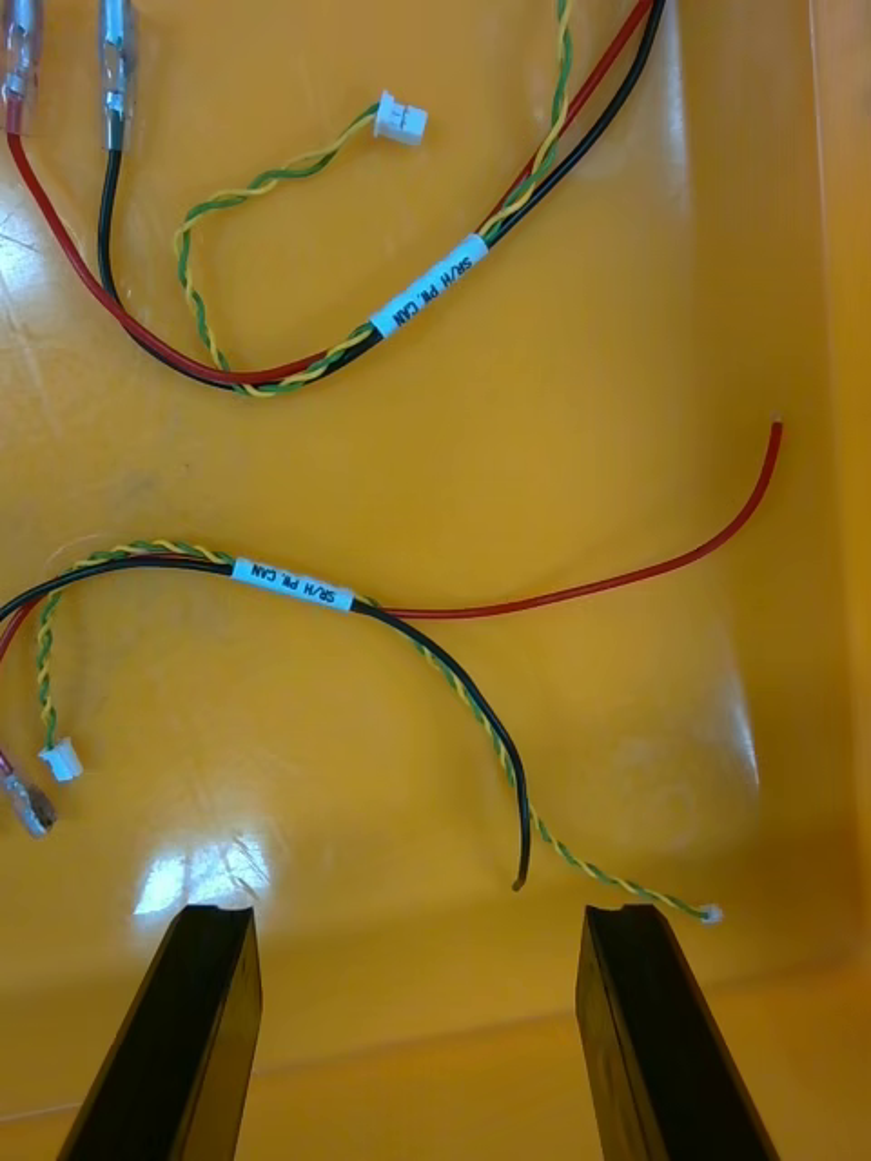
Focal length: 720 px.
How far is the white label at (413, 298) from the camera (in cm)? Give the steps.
Physical span ≈ 2.4 cm
Edge pixels: (376, 330), (483, 242)
Apparent span = √((483 − 376)² + (330 − 242)²) = 139 px
Depth = focal length × physical span / apparent span = 720 × 2.4 / 139 = 12.4 cm
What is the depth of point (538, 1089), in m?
0.174
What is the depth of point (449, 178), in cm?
12.6
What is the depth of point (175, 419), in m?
0.137
